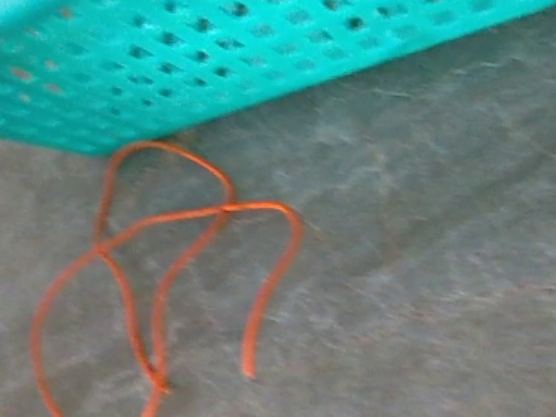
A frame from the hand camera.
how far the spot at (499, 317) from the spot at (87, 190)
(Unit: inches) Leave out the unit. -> 6.7
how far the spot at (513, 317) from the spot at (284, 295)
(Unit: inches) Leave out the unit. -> 2.6
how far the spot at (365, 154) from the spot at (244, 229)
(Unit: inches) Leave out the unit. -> 1.9
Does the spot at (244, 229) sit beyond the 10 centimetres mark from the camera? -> Yes.
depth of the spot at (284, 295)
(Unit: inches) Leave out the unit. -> 7.2
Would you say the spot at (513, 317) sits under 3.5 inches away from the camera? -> No.
